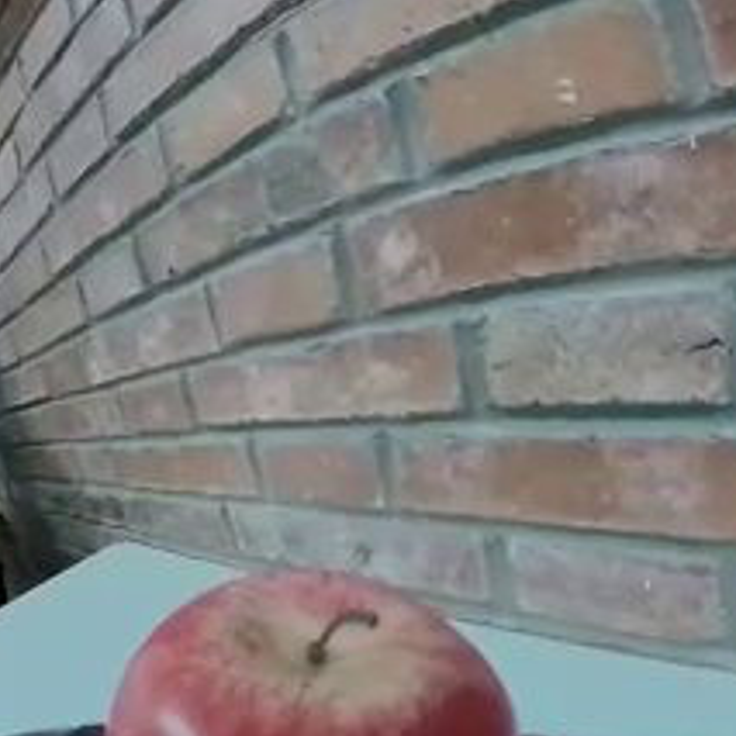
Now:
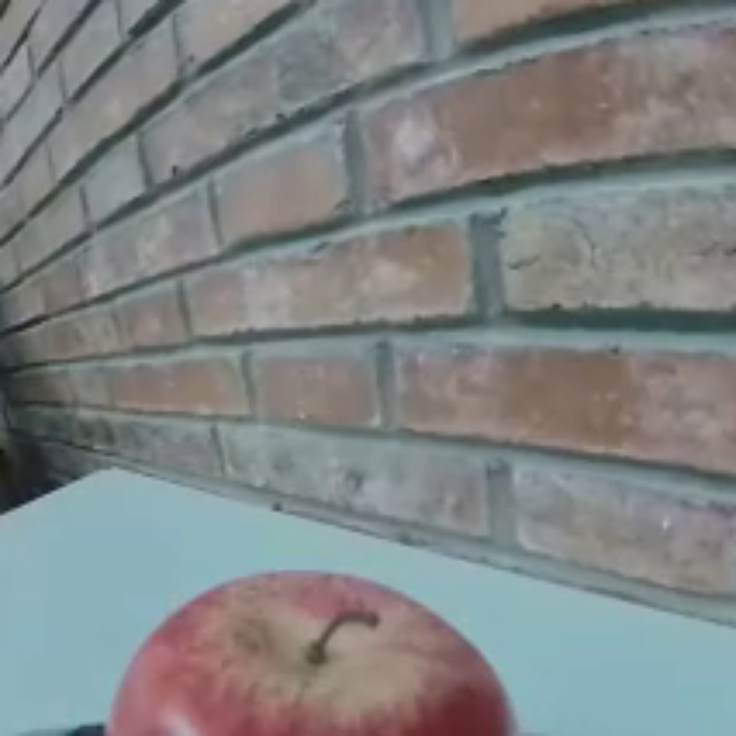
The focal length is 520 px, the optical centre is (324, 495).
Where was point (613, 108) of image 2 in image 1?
[578, 224]
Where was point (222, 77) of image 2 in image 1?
[212, 186]
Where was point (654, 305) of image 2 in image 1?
[624, 399]
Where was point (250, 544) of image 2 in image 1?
hidden
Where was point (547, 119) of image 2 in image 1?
[519, 235]
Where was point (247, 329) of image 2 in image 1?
[250, 420]
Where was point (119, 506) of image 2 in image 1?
[132, 576]
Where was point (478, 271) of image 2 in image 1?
[464, 371]
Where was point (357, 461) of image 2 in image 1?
[364, 537]
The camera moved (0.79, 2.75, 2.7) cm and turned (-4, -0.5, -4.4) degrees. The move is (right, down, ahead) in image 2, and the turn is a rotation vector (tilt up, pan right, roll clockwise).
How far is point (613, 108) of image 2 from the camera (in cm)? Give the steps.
In image 1: (578, 224)
Lens distortion: too large to triangulate
Depth ≈ 15.3 cm
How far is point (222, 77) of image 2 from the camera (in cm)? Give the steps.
In image 1: (212, 186)
Lens distortion: too large to triangulate
Depth ≈ 26.3 cm
